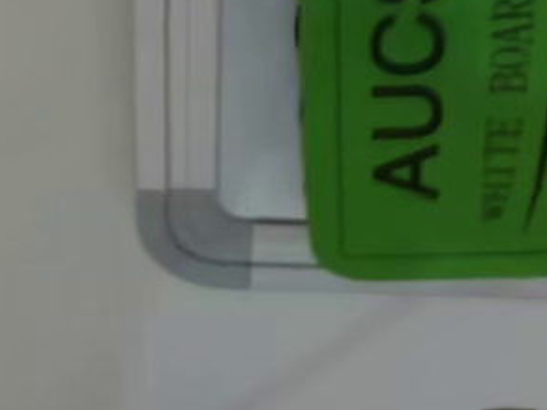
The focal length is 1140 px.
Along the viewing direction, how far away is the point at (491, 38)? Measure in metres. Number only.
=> 0.204
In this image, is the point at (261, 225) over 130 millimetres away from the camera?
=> Yep.
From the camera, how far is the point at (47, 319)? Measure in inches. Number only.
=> 10.6
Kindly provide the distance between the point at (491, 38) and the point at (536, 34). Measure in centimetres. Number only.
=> 0.8
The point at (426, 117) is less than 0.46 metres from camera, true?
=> Yep.
